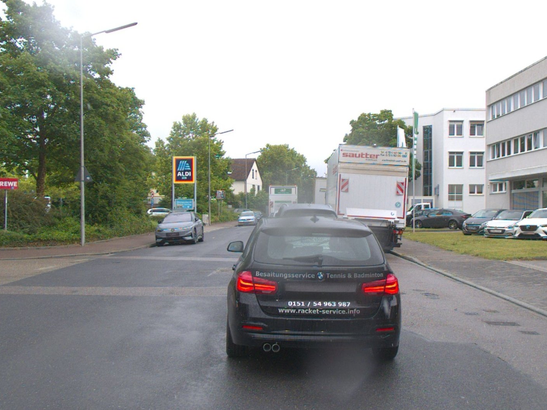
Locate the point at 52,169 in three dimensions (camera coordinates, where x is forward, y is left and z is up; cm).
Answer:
(3326, 1165, 180)

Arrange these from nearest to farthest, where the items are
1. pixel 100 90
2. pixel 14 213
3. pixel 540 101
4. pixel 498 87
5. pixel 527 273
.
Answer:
pixel 527 273 < pixel 14 213 < pixel 100 90 < pixel 540 101 < pixel 498 87

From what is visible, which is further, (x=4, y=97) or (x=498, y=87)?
(x=498, y=87)

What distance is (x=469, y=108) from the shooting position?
243 ft

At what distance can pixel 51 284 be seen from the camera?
1279 cm

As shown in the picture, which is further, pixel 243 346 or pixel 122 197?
pixel 122 197

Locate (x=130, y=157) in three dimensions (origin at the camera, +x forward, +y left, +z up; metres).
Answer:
(36.98, 8.39, 2.67)

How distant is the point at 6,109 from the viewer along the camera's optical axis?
2463cm

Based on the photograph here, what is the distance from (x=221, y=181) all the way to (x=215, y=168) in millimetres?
1645

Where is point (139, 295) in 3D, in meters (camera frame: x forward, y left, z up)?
(11.23, 2.40, -1.55)

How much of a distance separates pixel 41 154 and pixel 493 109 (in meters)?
44.8

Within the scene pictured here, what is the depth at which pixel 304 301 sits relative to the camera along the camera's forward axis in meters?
5.66

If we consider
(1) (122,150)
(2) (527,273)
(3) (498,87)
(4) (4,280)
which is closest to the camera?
(4) (4,280)

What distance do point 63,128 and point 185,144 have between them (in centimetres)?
4212

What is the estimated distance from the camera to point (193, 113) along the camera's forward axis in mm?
70893

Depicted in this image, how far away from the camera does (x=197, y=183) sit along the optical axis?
68875mm

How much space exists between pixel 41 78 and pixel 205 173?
44.7 meters

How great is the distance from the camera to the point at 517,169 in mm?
47921

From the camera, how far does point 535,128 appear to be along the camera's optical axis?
161 ft

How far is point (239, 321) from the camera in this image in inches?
225

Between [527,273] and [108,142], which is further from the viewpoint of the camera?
[108,142]

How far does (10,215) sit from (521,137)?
140ft

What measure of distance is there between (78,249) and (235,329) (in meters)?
20.8
